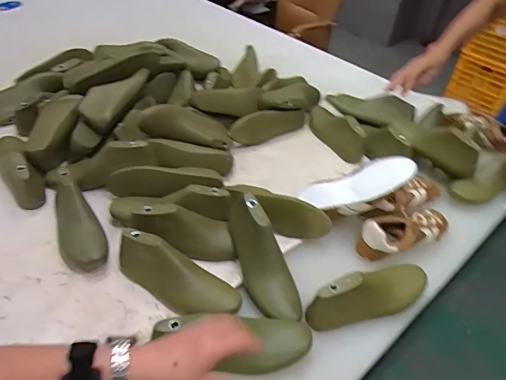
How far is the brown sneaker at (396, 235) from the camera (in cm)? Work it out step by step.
Edge pixels: (355, 243), (447, 221)
Real size parallel to the image plane ≈ 18.5 cm
Size in the image = sqrt((447 - 355)^2 + (243 - 221)^2) = 95 px
Focal length ≈ 420 px
Distance from the camera = focal length * real size / size in the image = 420 * 18.5 / 95 = 81.8 cm
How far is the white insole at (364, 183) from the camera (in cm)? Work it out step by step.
Edge pixels: (310, 204), (416, 163)
Real size parallel to the image plane ≈ 22.3 cm
Size in the image = sqrt((416 - 310)^2 + (204 - 163)^2) = 114 px
Distance from the camera = focal length * real size / size in the image = 420 * 22.3 / 114 = 82.2 cm
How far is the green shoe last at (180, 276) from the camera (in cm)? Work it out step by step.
Edge pixels: (122, 231), (238, 309)
Real size parallel to the image plane ≈ 22.7 cm
Size in the image = sqrt((238 - 122)^2 + (309 - 231)^2) = 140 px
Distance from the camera = focal length * real size / size in the image = 420 * 22.7 / 140 = 68.1 cm
